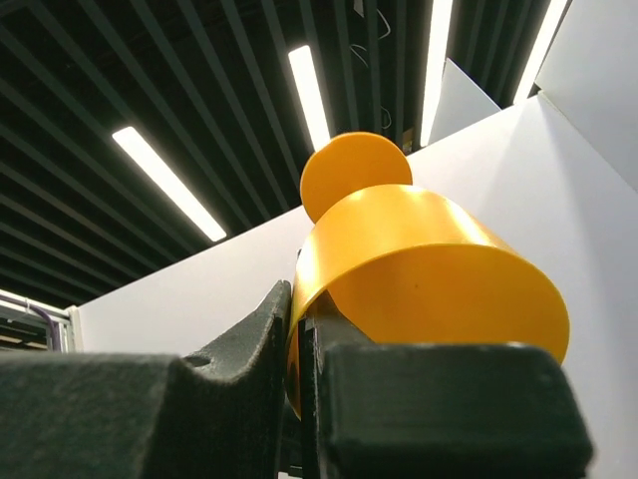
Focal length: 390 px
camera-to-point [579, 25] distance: 0.661 meters.
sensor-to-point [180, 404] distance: 0.038 meters.
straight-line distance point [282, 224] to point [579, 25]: 0.628 meters.
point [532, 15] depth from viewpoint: 2.620 meters.
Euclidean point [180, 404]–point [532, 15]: 3.346 meters.
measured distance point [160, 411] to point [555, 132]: 0.899 meters.
